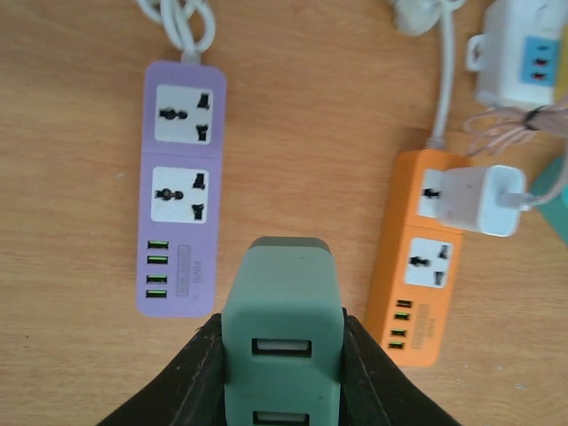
Q1. If the arm must grab whichever item is horizontally nearer the right edge of the image, which does it take, the white plug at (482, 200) or the purple power strip?
A1. the white plug

Q2. Rotate this picture by 180°. Which side is the white plug on relative to the purple power strip, left or right?
A2. left

